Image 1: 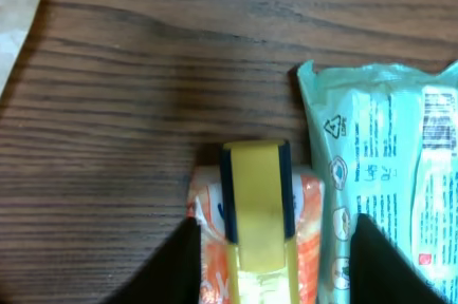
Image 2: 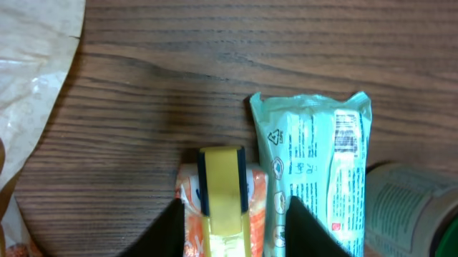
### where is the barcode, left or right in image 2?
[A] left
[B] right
[B]

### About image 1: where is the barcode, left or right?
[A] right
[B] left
[A]

